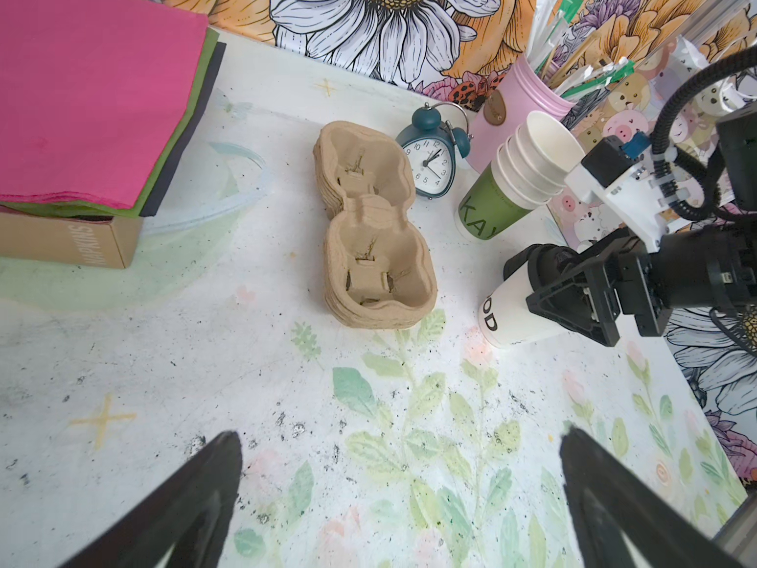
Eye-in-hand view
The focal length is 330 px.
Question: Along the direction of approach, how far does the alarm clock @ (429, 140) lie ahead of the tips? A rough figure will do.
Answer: About 37 centimetres

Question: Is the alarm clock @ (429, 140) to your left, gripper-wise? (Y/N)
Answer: N

